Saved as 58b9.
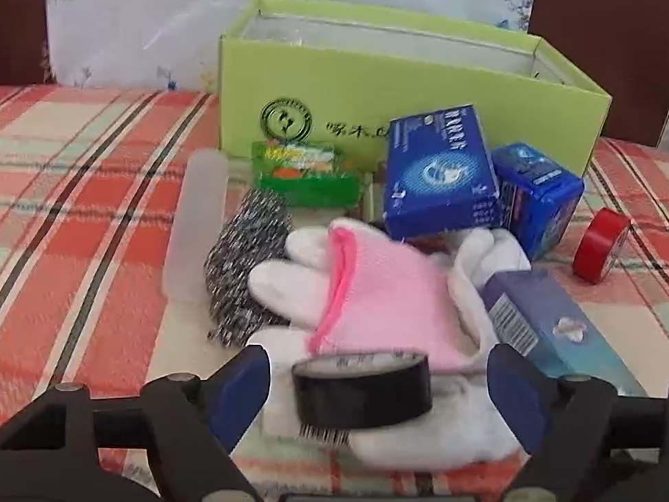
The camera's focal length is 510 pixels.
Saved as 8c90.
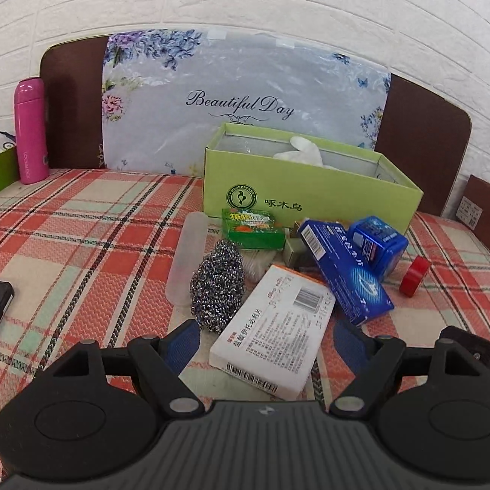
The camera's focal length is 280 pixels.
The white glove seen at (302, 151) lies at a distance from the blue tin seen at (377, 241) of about twenty centimetres.
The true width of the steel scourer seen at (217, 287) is four centimetres.
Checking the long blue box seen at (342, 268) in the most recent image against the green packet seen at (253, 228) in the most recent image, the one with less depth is the long blue box.
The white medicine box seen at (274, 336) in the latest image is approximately six centimetres in width.
